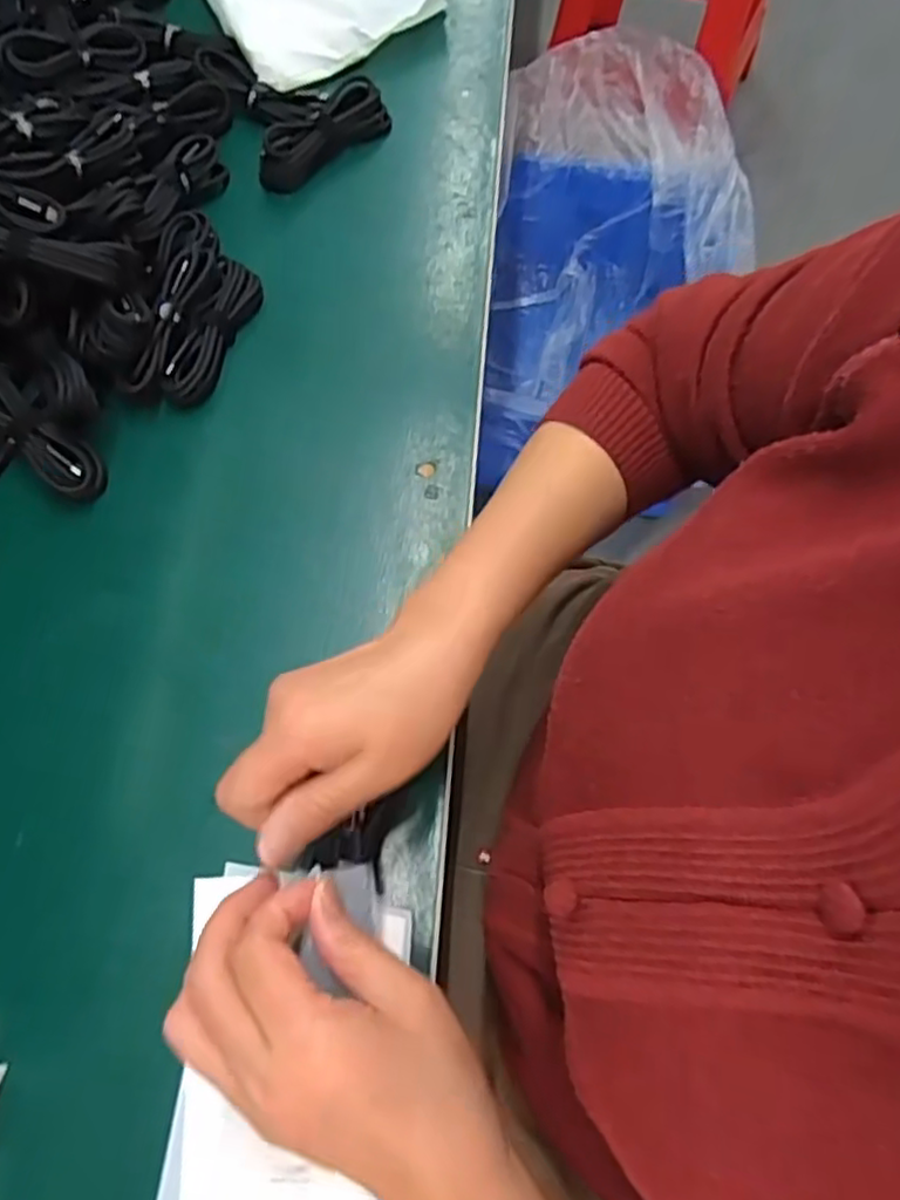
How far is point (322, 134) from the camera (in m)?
0.534
